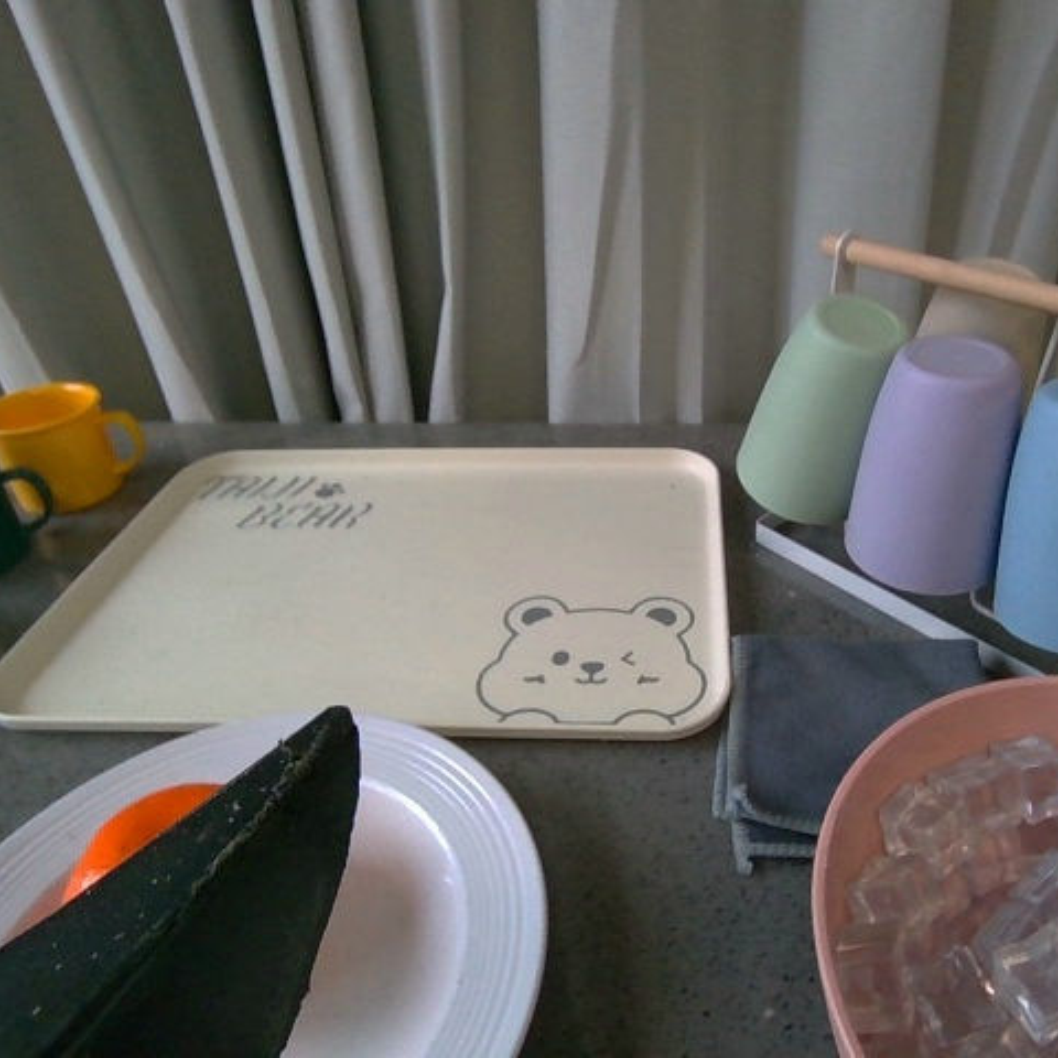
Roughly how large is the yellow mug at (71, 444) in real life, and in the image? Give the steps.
Physical span: about 9.7 cm
Edges: (8, 394), (120, 484)
Span in the image = sqrt((120 - 8)^2 + (484 - 394)^2) = 144 px
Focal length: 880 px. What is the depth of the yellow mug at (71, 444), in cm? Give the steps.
Distance = focal length * physical span / span in the image = 880 * 9.7 / 144 = 59.3 cm
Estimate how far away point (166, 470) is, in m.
0.64
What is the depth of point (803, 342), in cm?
42.7
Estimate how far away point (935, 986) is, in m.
0.25
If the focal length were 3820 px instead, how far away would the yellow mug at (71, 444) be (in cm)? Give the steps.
Distance = focal length * physical span / span in the image = 3820 * 9.7 / 144 = 257.3 cm
